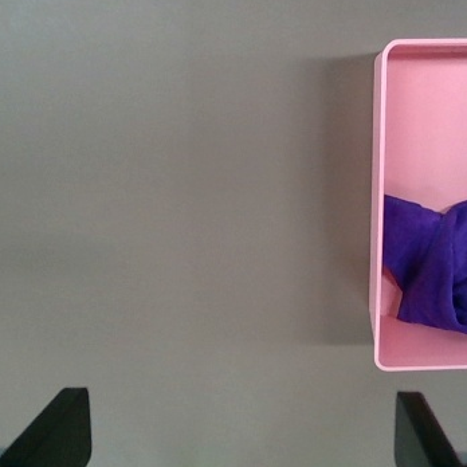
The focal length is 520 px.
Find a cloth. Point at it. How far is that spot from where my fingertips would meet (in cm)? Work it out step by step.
Where the fingertips would meet: at (248, 401), depth ≈ 16.4 cm
Cloth: at (455, 265), depth ≈ 56.3 cm
Ahead = object depth - fingertip depth = 56.3 - 16.4 = 39.9 cm
Right of the fingertips ≈ 19.9 cm
Down from the fingertips ≈ -0.3 cm
Total distance = √(ahead² + right² + down²) = √(39.9² + 19.9² + (-0.3)²) = 44.6 cm
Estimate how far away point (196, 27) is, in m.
0.527
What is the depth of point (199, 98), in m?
0.548
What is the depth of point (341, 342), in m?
0.634
